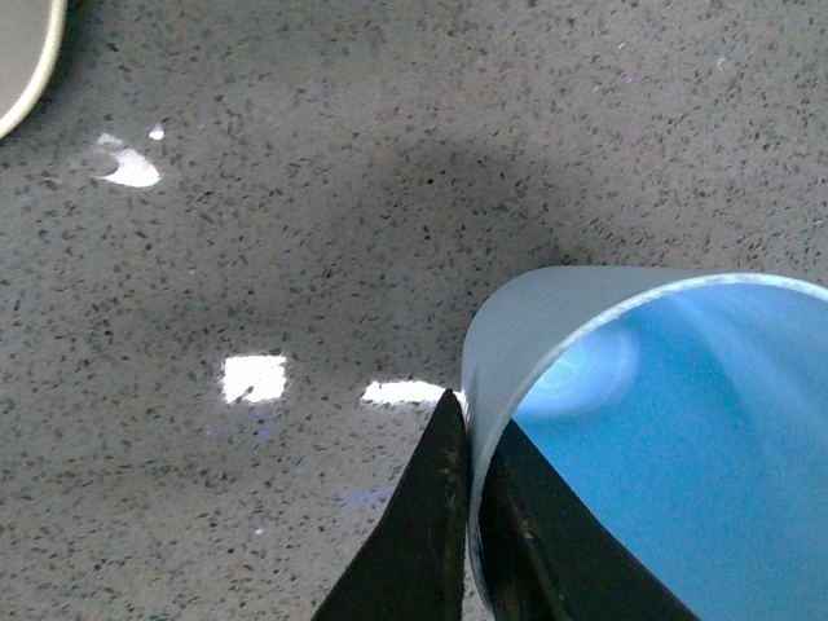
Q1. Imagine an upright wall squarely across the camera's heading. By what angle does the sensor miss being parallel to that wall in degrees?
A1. 78

